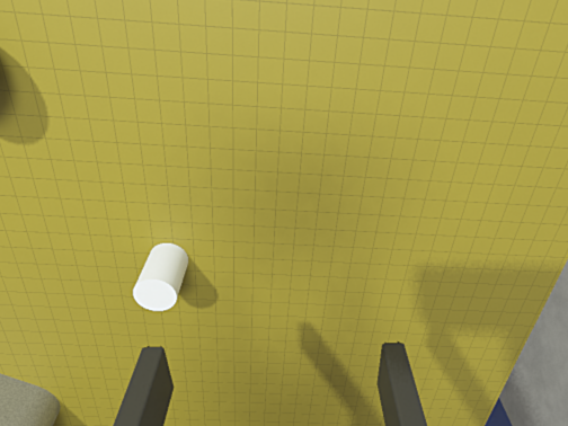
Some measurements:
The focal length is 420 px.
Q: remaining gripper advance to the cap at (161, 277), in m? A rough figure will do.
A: 0.06
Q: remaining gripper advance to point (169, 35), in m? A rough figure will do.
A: 0.09
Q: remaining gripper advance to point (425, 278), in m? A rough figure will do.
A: 0.09
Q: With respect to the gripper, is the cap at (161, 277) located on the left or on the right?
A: left
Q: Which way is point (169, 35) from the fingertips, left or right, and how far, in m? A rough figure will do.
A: left: 0.04
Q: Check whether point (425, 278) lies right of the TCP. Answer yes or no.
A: Yes
